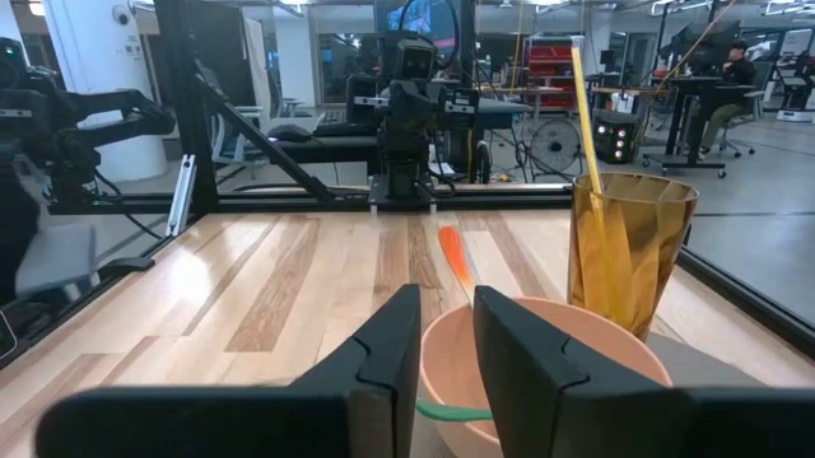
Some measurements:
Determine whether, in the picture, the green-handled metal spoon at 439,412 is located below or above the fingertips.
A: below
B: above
A: below

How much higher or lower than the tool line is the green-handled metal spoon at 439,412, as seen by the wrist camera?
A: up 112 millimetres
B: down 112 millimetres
B: down 112 millimetres

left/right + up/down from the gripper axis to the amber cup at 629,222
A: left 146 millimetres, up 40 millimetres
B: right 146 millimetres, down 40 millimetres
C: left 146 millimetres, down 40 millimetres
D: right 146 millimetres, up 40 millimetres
B: right 146 millimetres, down 40 millimetres

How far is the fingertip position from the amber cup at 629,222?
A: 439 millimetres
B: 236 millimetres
B: 236 millimetres

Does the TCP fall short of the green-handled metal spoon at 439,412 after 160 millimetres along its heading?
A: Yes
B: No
B: No

